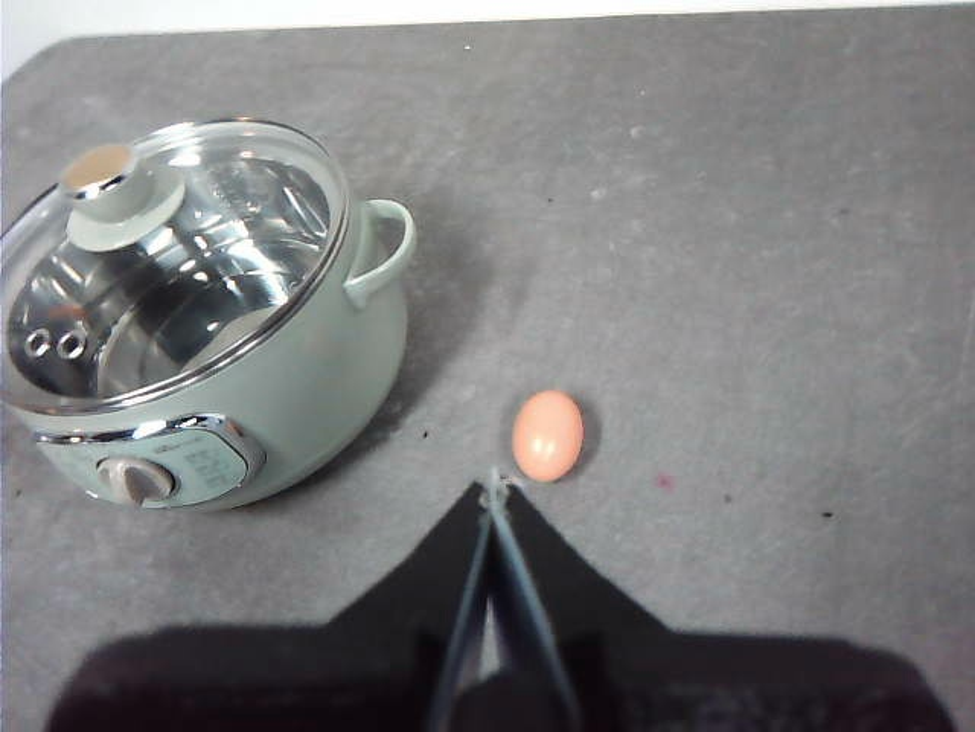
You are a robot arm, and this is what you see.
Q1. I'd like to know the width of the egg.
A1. It's about 1.7 inches across.

